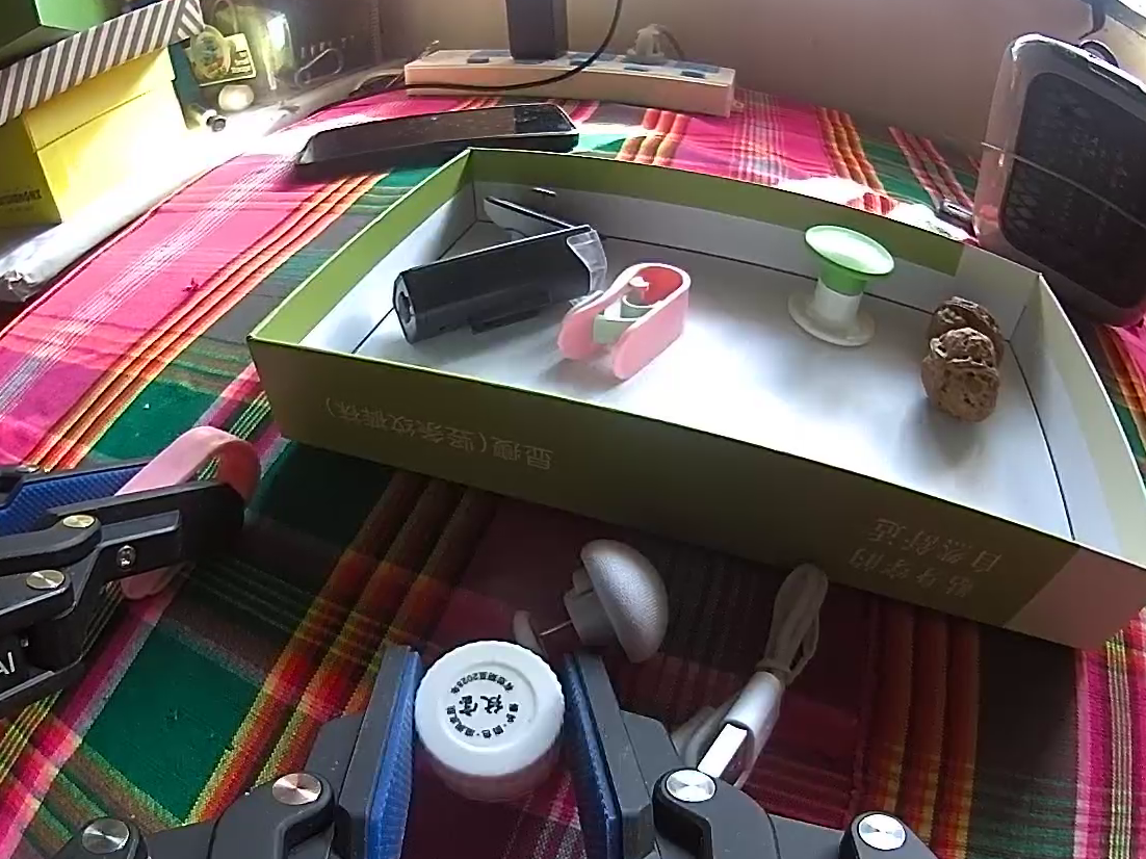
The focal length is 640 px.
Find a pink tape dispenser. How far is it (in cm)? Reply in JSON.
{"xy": [635, 316], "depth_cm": 18.7}
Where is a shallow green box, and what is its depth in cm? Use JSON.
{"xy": [977, 542], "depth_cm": 10.5}
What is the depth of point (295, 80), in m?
0.49
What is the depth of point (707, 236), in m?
0.22
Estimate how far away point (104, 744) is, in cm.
12.5
